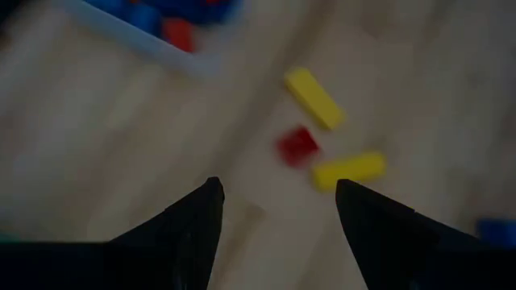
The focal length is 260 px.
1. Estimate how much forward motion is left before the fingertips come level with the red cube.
I'd say 143 millimeters.
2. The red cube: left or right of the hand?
Hmm, right.
